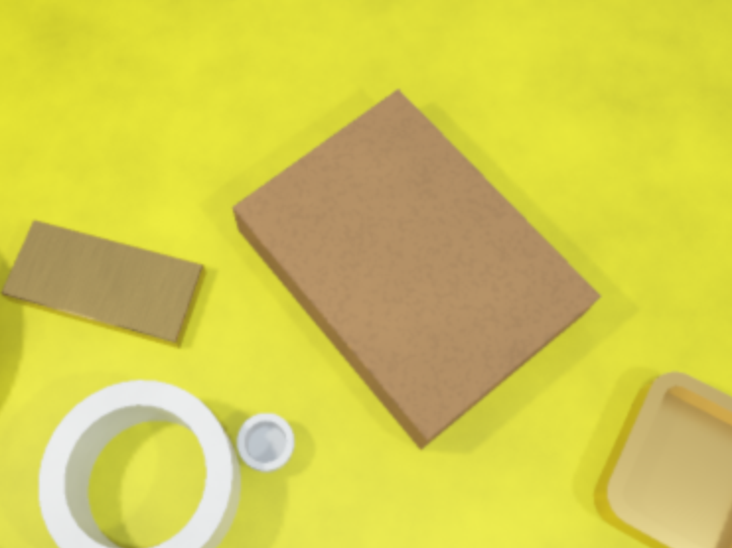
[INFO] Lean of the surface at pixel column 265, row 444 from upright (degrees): 90
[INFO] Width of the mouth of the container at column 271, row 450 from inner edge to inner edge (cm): 2.4
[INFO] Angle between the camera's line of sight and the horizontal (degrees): 70
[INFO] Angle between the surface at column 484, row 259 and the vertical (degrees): 90
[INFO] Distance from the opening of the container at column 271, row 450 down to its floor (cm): 1.6
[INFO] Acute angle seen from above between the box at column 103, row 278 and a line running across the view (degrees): 15
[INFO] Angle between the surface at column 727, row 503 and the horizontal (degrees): 0
